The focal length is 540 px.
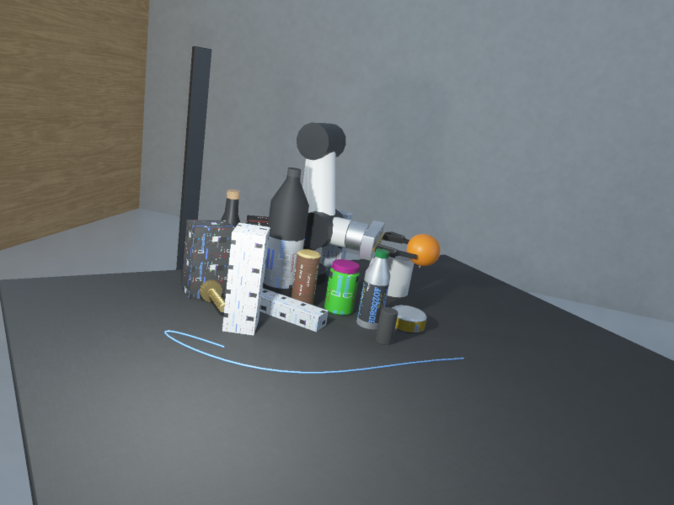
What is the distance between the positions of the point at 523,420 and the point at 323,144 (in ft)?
2.46

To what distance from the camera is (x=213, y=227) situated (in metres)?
1.18

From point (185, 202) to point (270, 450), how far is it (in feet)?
7.54

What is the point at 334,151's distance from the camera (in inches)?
52.52

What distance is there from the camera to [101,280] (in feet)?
4.02

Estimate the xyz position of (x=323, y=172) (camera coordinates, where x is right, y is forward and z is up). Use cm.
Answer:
(-3.2, 131.1, 19.4)

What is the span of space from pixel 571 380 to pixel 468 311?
0.34 meters

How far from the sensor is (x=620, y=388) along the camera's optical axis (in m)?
1.11

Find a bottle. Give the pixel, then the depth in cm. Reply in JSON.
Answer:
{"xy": [286, 234], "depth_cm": 120.3}

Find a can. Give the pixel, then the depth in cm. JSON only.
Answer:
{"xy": [306, 276], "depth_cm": 120.9}

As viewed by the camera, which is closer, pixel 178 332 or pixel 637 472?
pixel 637 472

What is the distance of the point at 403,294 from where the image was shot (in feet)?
4.67

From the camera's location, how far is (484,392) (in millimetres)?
1006

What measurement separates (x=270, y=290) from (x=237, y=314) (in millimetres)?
186

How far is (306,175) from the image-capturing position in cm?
135.1

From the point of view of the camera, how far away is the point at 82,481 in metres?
0.65

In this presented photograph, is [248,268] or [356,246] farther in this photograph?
[356,246]

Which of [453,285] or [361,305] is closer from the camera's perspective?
[361,305]

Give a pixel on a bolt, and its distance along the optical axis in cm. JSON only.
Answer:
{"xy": [212, 294], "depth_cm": 117.1}

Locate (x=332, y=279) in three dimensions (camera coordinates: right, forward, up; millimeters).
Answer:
(-11, 1226, -60)
